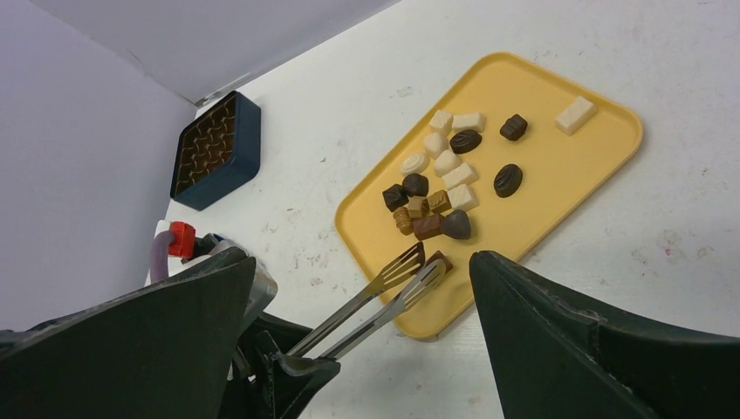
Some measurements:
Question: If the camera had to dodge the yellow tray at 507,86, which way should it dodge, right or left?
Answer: left

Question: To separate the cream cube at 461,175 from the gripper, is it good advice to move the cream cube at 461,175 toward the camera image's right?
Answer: yes

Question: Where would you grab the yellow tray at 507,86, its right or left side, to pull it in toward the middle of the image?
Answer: left

